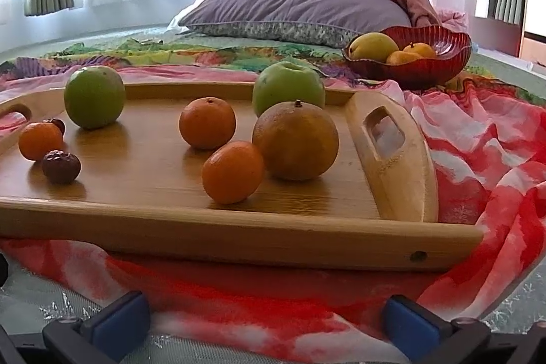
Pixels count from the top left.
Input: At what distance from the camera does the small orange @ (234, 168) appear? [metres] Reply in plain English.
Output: The small orange @ (234, 168) is at a depth of 0.186 metres.
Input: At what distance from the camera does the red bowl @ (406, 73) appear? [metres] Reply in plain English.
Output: The red bowl @ (406, 73) is at a depth of 0.474 metres.
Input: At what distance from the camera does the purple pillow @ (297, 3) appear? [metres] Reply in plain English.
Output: The purple pillow @ (297, 3) is at a depth of 0.872 metres.
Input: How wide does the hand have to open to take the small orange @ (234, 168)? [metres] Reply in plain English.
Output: The estimated width of the small orange @ (234, 168) is 0.034 metres.
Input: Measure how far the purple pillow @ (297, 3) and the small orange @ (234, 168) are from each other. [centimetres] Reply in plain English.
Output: Going straight from the purple pillow @ (297, 3) to the small orange @ (234, 168) covers 86.3 centimetres.
